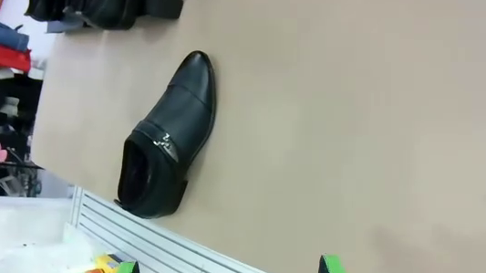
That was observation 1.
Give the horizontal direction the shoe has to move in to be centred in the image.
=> Right.
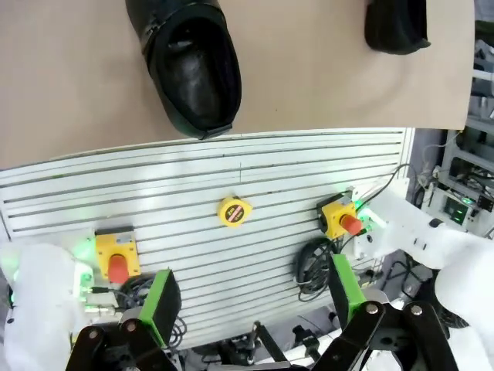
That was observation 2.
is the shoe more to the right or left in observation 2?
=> Right.
